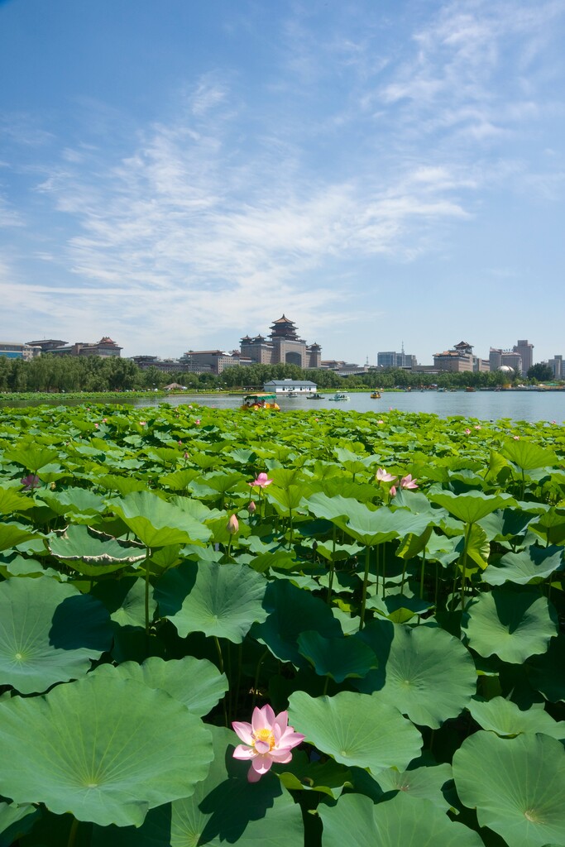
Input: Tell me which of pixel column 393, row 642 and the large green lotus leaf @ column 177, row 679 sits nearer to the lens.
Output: the large green lotus leaf @ column 177, row 679
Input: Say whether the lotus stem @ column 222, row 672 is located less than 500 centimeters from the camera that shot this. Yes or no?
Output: yes
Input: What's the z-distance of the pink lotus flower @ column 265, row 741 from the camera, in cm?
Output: approx. 176 centimeters
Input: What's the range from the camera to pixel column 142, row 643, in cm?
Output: approx. 247 centimeters
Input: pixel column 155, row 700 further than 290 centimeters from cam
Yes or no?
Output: no
